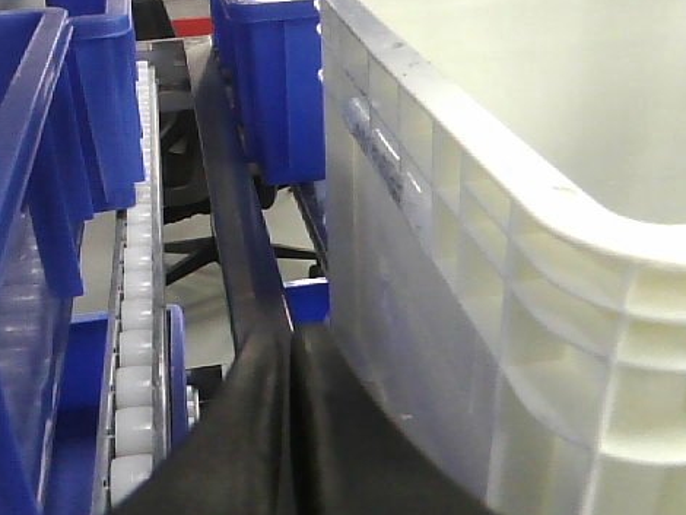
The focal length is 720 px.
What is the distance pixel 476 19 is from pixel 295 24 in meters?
0.219

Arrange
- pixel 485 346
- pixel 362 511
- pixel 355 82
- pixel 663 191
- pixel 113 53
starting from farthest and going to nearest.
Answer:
1. pixel 113 53
2. pixel 663 191
3. pixel 355 82
4. pixel 485 346
5. pixel 362 511

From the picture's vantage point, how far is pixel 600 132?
0.439 metres

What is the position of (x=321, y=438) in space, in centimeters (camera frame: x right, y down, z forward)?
(-0.3, 2.1, 8.7)

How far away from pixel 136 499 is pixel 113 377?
0.399 metres

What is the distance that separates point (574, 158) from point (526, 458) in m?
0.290

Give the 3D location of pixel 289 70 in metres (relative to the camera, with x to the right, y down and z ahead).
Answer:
(-0.044, -0.155, 0.590)

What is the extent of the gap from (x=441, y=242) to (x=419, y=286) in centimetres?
4.4

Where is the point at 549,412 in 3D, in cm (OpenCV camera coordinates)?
(4.6, 3.4, 17.2)

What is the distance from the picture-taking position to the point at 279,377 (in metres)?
0.102

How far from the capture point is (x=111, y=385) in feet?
1.455

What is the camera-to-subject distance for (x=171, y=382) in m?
0.507

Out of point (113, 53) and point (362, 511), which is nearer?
point (362, 511)

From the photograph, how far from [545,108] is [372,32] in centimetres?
18.7

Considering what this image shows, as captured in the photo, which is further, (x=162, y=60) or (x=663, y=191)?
(x=162, y=60)

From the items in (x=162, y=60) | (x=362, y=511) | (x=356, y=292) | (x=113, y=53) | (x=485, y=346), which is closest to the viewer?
(x=362, y=511)

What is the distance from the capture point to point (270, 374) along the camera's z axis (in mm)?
100

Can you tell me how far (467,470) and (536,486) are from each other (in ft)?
0.156

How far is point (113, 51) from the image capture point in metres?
0.536

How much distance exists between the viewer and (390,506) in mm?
73

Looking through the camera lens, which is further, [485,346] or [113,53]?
[113,53]

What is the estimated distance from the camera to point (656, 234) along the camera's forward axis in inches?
5.51

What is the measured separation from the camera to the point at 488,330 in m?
0.190
